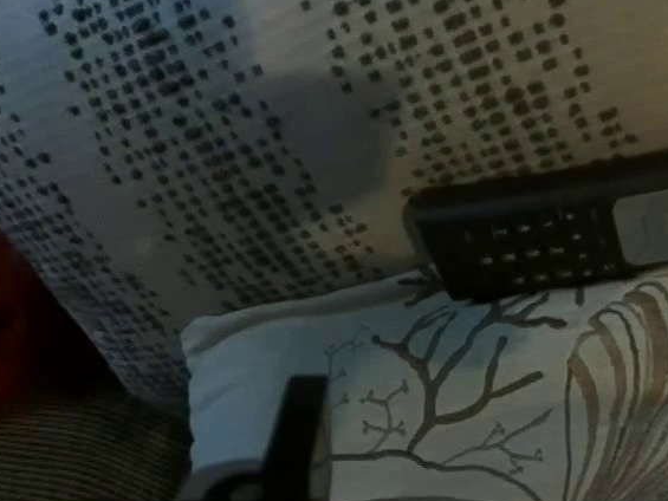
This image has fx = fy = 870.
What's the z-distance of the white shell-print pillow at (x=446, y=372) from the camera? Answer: About 360 millimetres from the camera.
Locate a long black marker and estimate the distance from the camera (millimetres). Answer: I don't see a long black marker.
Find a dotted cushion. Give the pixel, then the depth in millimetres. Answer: (x=446, y=28), 324 millimetres
